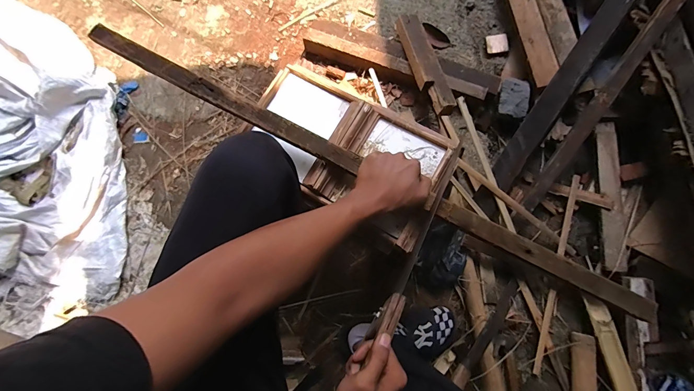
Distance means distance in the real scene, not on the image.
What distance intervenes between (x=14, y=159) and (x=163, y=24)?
571 mm

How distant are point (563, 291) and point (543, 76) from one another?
0.55 m

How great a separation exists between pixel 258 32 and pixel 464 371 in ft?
3.53

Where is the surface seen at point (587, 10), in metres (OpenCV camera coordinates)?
(0.648, -0.497, 0.852)

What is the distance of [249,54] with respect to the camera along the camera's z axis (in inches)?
38.16

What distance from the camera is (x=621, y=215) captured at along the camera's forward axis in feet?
2.45

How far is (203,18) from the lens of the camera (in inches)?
39.78

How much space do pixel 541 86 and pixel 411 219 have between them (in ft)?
1.96

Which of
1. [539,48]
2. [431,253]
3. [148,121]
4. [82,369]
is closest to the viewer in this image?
[82,369]

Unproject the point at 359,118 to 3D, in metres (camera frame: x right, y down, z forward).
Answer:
(0.021, -0.133, 0.548)

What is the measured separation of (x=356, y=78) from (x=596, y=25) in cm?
58.9

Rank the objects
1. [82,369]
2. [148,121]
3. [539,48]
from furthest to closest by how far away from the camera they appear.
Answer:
1. [148,121]
2. [539,48]
3. [82,369]

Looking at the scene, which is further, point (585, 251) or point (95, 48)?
point (95, 48)

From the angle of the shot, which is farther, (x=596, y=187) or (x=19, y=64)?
(x=19, y=64)

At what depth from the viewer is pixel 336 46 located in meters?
0.89

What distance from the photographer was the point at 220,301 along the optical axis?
285mm

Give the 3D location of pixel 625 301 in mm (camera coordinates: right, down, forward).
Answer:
(411, 157, 468)

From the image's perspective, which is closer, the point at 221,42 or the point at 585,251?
the point at 585,251

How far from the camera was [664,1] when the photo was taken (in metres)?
0.68

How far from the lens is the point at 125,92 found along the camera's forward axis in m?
0.95

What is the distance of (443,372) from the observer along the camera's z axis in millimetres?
746

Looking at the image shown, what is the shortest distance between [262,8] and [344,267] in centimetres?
84.5

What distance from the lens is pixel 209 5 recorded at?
101.9 cm
